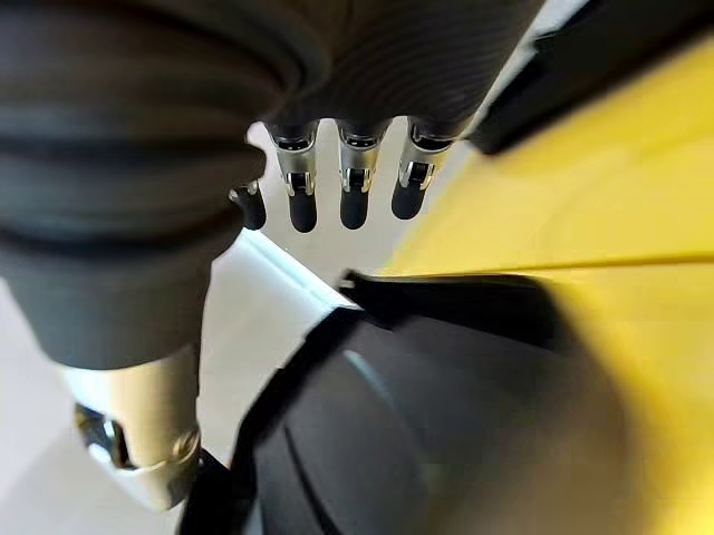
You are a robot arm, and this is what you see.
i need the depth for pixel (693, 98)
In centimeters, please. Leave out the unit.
19.4
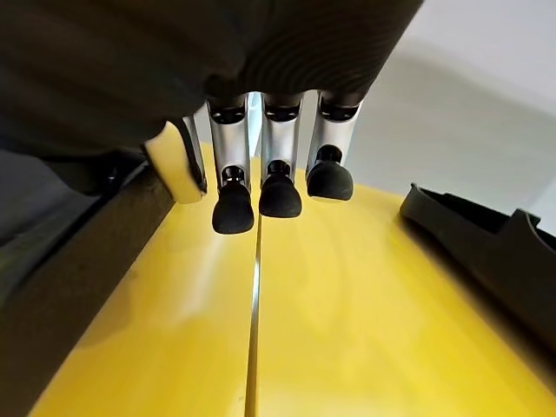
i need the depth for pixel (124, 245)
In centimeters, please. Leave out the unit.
13.5
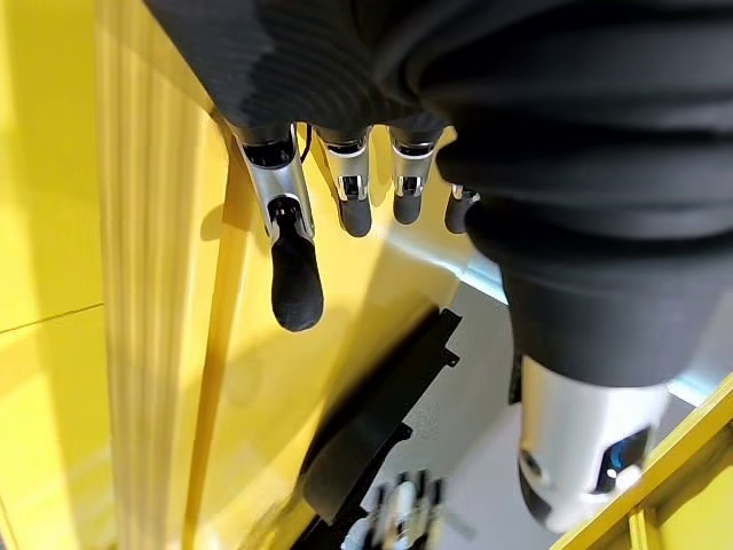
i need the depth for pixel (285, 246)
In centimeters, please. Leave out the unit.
11.8
